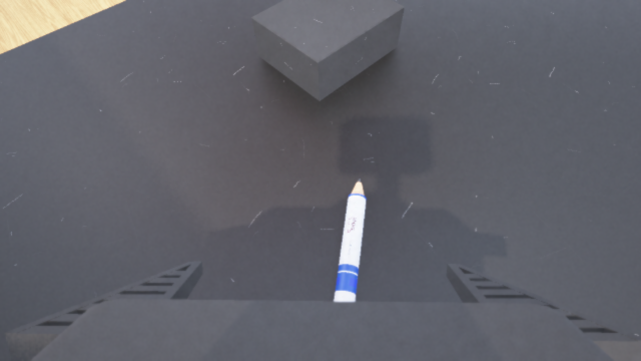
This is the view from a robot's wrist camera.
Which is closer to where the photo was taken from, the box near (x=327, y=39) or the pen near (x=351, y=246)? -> the pen
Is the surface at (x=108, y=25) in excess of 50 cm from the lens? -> no
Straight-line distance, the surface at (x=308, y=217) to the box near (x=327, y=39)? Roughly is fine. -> approximately 13 cm
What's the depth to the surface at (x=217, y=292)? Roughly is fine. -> approximately 18 cm
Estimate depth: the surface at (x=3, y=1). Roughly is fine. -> approximately 171 cm
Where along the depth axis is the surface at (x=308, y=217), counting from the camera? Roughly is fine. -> approximately 20 cm
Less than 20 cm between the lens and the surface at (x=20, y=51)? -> no
